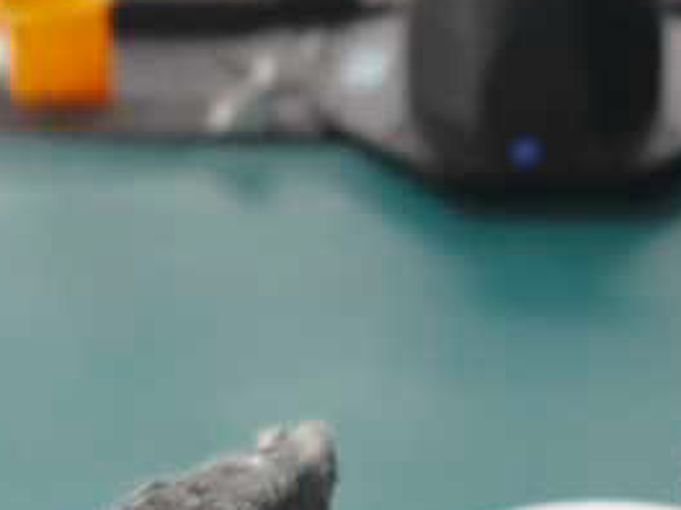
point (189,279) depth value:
71 centimetres
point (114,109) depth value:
86 centimetres
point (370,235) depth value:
74 centimetres
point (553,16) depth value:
74 centimetres
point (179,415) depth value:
63 centimetres
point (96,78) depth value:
87 centimetres
